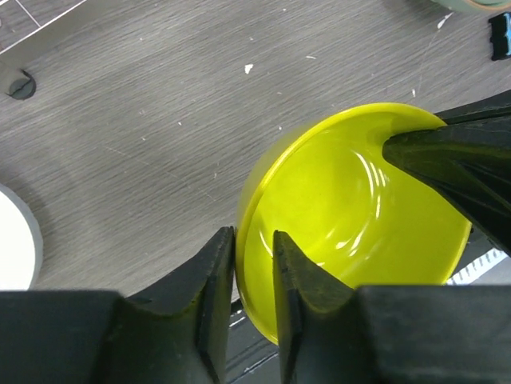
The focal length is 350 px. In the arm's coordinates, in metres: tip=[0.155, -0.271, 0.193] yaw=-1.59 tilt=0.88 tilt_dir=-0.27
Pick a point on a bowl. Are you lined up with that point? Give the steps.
Bowl: at (371, 224)
Going straight down, the gripper lands at: (199, 208)
Gap right in the image ~ 0.072 m
Gap up in the image ~ 0.000 m
Image right, in the arm's axes = (cos(yaw), sin(yaw)) = (cos(-1.59), sin(-1.59)) = (-0.019, -1.000)
Image up, in the arm's axes = (-sin(yaw), cos(yaw)) = (1.000, -0.019)
Move = gap right * image right + gap up * image up = 0.072 * (-0.019, -1.000) + 0.000 * (1.000, -0.019) = (-0.001, -0.072) m
Goal = tip + move = (0.155, -0.271) + (-0.001, -0.072) = (0.154, -0.343) m
Length of the move = sqrt((-0.001)**2 + (-0.072)**2) = 0.072 m
Lined up (within 0.02 m)? 0.072 >= 0.02, so no
